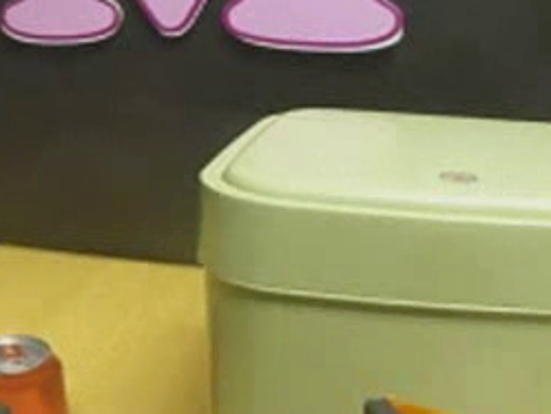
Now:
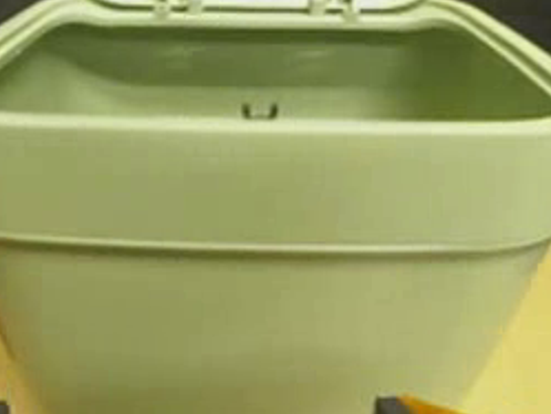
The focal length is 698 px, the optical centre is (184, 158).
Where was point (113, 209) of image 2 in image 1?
[335, 259]
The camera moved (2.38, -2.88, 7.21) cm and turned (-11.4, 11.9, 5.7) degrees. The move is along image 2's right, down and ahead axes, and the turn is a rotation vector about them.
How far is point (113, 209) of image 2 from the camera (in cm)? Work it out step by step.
Same point in image 1: (335, 259)
Lens distortion: too large to triangulate
Depth by eye ~ 19.8 cm
